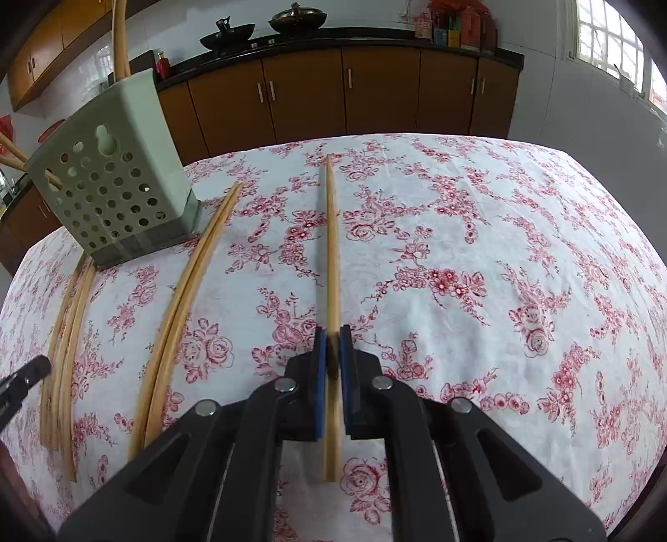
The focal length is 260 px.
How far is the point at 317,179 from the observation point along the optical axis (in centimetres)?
23.1

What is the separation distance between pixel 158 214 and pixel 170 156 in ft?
0.158

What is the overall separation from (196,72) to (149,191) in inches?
48.09

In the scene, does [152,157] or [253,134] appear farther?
[253,134]

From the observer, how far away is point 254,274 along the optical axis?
16.4 cm

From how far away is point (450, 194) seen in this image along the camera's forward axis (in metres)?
0.210

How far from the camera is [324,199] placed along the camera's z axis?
211 millimetres

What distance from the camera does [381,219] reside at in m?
0.190

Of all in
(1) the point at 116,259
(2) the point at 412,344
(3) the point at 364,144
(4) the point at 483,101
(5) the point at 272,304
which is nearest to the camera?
(2) the point at 412,344

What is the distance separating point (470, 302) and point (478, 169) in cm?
18.9

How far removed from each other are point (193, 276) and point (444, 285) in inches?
6.58

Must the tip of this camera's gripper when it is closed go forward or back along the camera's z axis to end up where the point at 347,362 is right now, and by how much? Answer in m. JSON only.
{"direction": "back", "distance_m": 0.041}

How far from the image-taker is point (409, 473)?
4.1cm

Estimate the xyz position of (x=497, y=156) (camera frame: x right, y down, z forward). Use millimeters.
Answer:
(226, -158, 269)

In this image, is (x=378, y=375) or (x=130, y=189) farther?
(x=130, y=189)

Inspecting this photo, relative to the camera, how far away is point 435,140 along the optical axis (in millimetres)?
289

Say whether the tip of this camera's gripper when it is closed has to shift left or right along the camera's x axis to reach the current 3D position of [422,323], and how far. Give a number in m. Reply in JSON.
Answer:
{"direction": "right", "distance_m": 0.049}

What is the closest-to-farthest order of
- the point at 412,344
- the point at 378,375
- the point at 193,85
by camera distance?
the point at 378,375, the point at 412,344, the point at 193,85

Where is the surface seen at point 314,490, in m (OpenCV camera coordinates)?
(-0.008, 0.098, 0.084)

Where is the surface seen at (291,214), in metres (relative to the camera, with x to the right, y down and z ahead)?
(-0.033, -0.046, 0.200)

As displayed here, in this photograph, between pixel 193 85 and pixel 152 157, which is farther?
pixel 193 85

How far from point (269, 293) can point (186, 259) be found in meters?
0.082

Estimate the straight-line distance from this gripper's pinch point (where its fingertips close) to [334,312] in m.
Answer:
0.018

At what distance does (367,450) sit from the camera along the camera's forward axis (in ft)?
0.311

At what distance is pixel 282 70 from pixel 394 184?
1157mm

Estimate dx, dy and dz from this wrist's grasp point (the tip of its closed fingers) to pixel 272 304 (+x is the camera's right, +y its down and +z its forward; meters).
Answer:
(-0.037, -0.017, 0.019)

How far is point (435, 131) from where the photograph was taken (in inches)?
50.56
